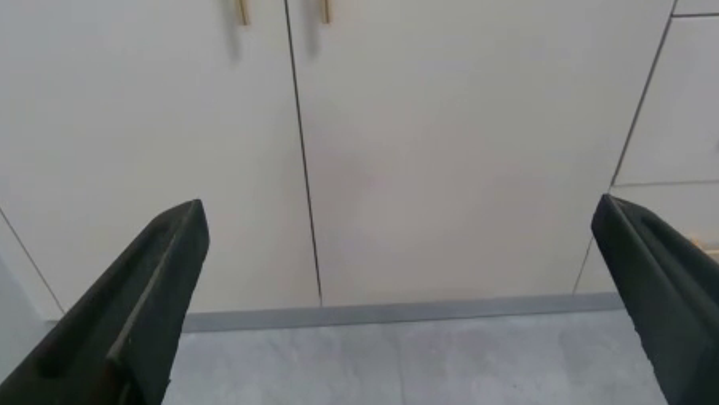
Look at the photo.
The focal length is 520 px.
1. Which is at a greater distance from the camera, the surface at (x=394, y=72) or the surface at (x=246, y=231)?
the surface at (x=246, y=231)
2. Are the camera and the surface at (x=24, y=123) separated by more than 40cm?
yes
3. how far the surface at (x=311, y=228) from the surface at (x=394, y=72)
25.4cm
4. Compute the norm of the vector from the surface at (x=112, y=169) to the surface at (x=24, y=123).
10.4cm
